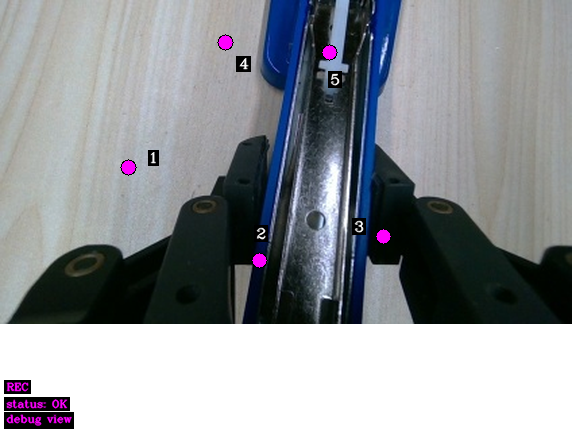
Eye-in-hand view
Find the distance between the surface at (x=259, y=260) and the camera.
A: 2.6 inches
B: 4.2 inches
A

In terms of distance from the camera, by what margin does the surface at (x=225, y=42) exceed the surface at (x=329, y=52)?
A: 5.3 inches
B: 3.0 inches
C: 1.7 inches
C

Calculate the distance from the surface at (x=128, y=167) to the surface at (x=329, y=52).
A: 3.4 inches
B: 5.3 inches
A

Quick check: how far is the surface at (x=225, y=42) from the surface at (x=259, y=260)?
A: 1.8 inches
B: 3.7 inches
B

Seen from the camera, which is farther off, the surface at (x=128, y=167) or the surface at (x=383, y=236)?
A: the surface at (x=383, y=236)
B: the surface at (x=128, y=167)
B

